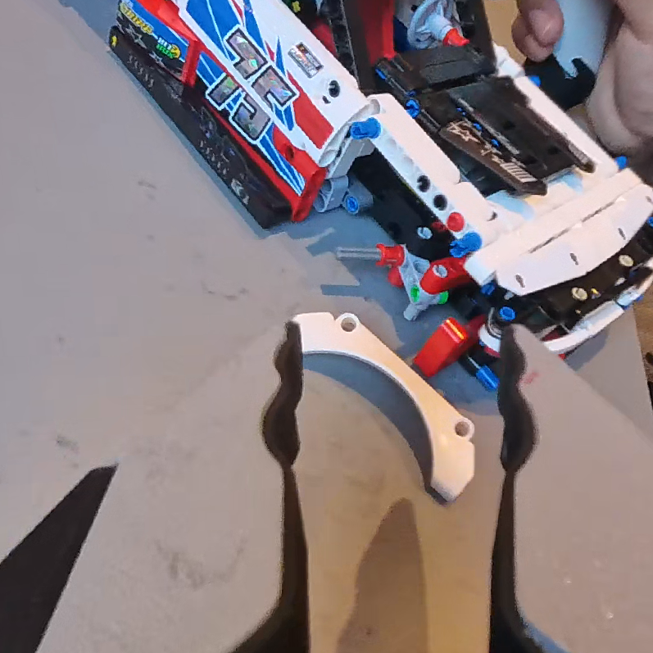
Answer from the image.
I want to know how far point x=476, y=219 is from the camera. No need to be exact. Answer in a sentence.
From the viewpoint of this photo, point x=476, y=219 is 20 centimetres away.
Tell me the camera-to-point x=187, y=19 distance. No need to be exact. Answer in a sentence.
The range from the camera to point x=187, y=19 is 24 centimetres.
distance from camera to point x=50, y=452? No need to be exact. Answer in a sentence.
Along the camera's viewing axis, point x=50, y=452 is 17 centimetres out.
